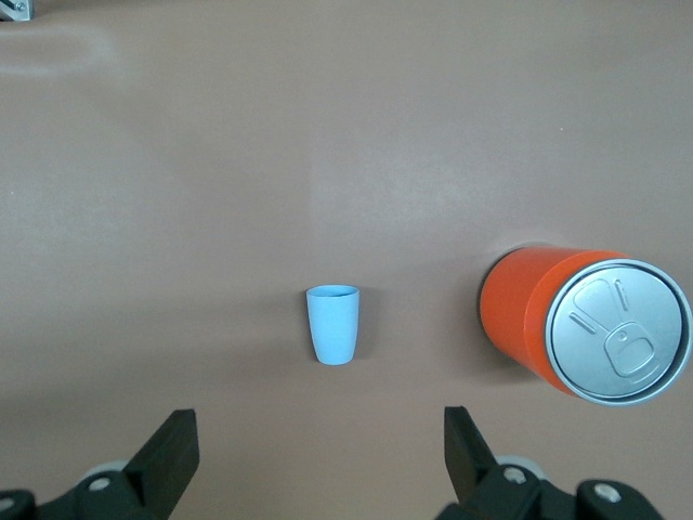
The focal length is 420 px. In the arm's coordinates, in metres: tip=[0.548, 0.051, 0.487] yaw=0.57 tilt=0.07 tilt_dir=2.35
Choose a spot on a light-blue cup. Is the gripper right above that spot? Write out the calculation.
Light-blue cup: pixel (332, 303)
Spot straight below the gripper: (344, 284)
Error right in the image ≈ -0.015 m
Error up in the image ≈ -0.021 m
Image right, in the arm's axes = (cos(yaw), sin(yaw)) = (cos(0.57), sin(0.57)) = (0.842, 0.540)
Image up, in the arm's axes = (-sin(yaw), cos(yaw)) = (-0.540, 0.842)
Move = error right · image right + error up · image up = -0.015 · (0.842, 0.540) + (-0.021) · (-0.540, 0.842) = (-0.001, -0.026) m
New position = tip + move = (0.548, 0.051) + (-0.001, -0.026) = (0.547, 0.025) m
Distance to move = √((-0.001)² + (-0.026)²) = 0.026 m
Lined up (within 0.02 m)? 0.026 ≥ 0.02, so no
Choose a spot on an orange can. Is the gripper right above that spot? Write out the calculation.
Orange can: pixel (596, 320)
Spot straight below the gripper: (344, 284)
Error right in the image ≈ 0.283 m
Error up in the image ≈ -0.022 m
Image right, in the arm's axes = (cos(yaw), sin(yaw)) = (cos(0.57), sin(0.57)) = (0.842, 0.540)
Image up, in the arm's axes = (-sin(yaw), cos(yaw)) = (-0.540, 0.842)
Move = error right · image right + error up · image up = 0.283 · (0.842, 0.540) + (-0.022) · (-0.540, 0.842) = (0.250, 0.134) m
New position = tip + move = (0.548, 0.051) + (0.250, 0.134) = (0.798, 0.185) m
Distance to move = √(0.250² + 0.134²) = 0.284 m
Lined up (within 0.02 m)? 0.284 ≥ 0.02, so no
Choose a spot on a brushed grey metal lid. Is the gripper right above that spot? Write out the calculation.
Brushed grey metal lid: pixel (619, 316)
Spot straight below the gripper: (344, 284)
Error right in the image ≈ 0.310 m
Error up in the image ≈ -0.019 m
Image right, in the arm's axes = (cos(yaw), sin(yaw)) = (cos(0.57), sin(0.57)) = (0.842, 0.540)
Image up, in the arm's axes = (-sin(yaw), cos(yaw)) = (-0.540, 0.842)
Move = error right · image right + error up · image up = 0.310 · (0.842, 0.540) + (-0.019) · (-0.540, 0.842) = (0.271, 0.151) m
New position = tip + move = (0.548, 0.051) + (0.271, 0.151) = (0.819, 0.202) m
Distance to move = √(0.271² + 0.151²) = 0.310 m
Lined up (within 0.02 m)? 0.310 ≥ 0.02, so no
